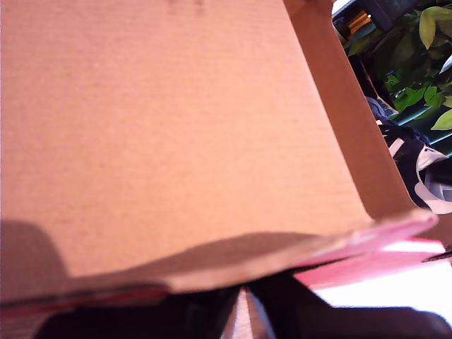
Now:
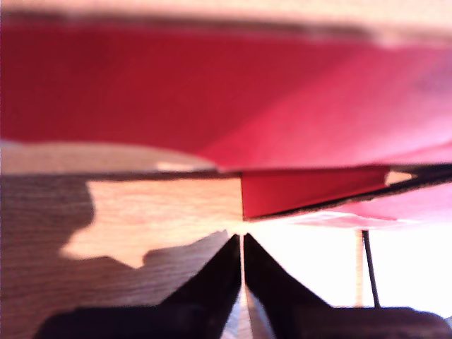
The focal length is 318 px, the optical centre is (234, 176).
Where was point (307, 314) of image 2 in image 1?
on the gripper
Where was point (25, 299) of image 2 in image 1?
out of view
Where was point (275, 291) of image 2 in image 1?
on the gripper
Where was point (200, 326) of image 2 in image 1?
on the gripper
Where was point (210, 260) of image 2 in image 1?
on the gripper
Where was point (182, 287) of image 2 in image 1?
on the gripper
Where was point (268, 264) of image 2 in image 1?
on the gripper
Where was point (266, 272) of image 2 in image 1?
on the gripper
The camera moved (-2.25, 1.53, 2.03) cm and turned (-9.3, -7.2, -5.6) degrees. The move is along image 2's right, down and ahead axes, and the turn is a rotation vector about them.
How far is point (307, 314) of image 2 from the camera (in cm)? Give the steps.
Match in image 1: it moves with the camera, so can't triangulate
Estimated depth ≈ 5.5 cm
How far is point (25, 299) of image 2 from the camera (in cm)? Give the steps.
Match in image 1: out of view, so can't triangulate
Estimated depth ≈ 9.9 cm
